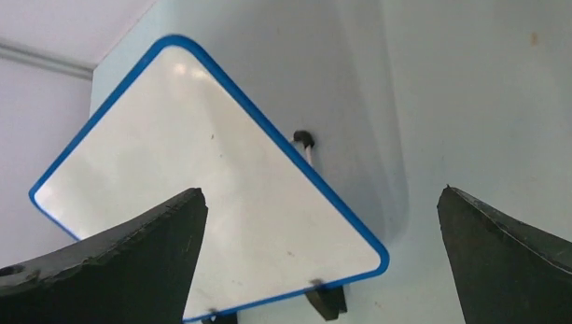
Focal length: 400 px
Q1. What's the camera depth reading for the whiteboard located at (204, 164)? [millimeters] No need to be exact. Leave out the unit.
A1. 284

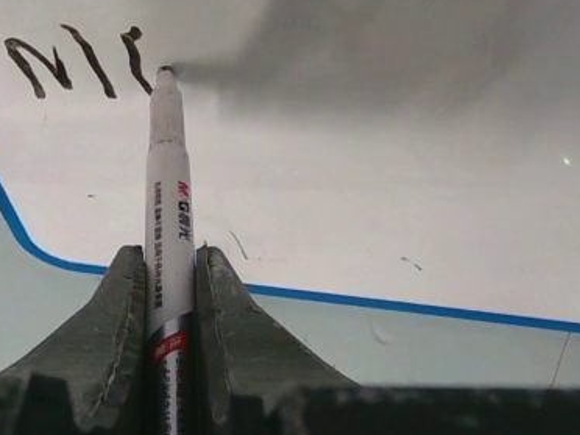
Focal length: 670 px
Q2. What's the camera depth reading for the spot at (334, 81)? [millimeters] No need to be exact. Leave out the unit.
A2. 171

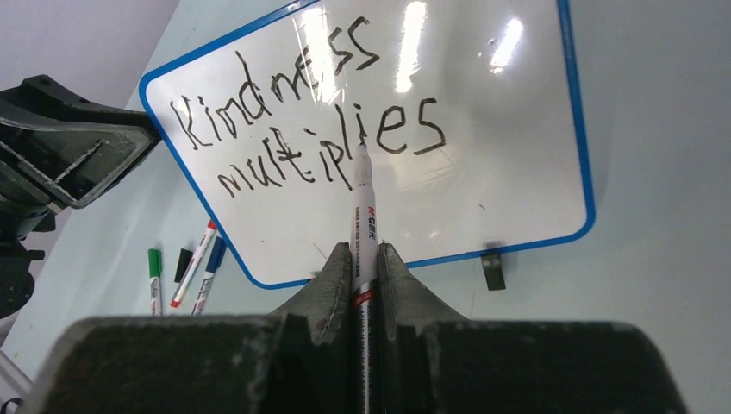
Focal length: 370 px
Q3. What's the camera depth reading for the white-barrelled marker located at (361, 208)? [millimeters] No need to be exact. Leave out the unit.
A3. 140

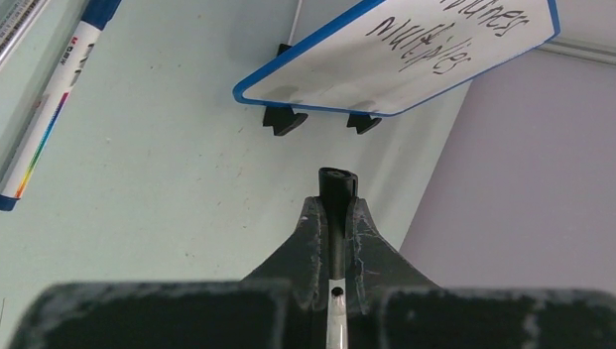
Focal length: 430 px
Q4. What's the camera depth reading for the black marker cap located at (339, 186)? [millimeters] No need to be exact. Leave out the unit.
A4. 136

